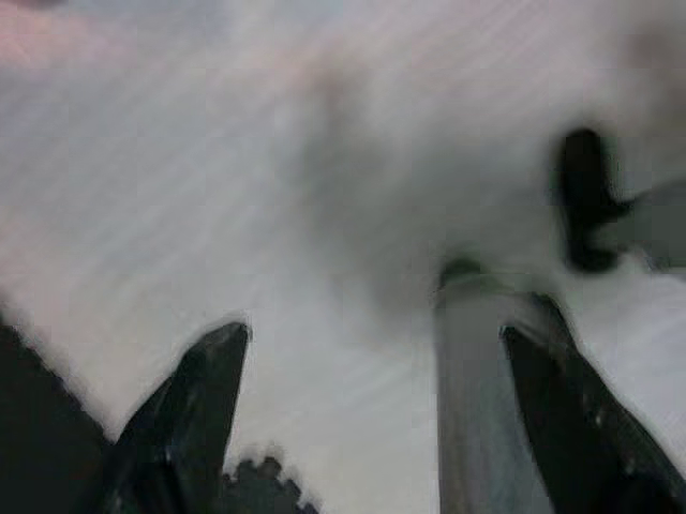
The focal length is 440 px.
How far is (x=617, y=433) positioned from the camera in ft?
0.237

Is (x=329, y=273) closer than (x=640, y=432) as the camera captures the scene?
No

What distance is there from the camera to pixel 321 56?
58.0 centimetres

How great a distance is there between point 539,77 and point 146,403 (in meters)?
0.598

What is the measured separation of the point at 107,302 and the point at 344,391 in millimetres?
394

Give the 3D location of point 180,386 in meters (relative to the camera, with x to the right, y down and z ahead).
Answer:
(-0.030, 0.024, 0.079)

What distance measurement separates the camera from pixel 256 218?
2.021ft

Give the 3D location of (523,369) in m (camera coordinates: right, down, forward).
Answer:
(0.042, 0.027, 0.103)

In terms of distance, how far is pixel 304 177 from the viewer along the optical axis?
59.2cm

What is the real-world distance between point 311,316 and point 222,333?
1.748 ft

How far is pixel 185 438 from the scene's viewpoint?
72 mm

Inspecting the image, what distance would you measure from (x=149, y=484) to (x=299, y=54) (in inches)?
23.72

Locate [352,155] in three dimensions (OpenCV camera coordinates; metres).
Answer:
(0.007, -0.133, 0.579)

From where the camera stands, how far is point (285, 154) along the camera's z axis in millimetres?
591

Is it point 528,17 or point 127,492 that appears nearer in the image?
point 127,492

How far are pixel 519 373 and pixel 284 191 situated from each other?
0.524 metres

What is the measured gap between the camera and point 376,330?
62.3 centimetres

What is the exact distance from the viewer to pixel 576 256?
1.858ft

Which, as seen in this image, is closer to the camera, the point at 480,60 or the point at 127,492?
the point at 127,492

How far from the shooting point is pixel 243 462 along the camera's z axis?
705mm

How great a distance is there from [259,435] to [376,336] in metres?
0.243
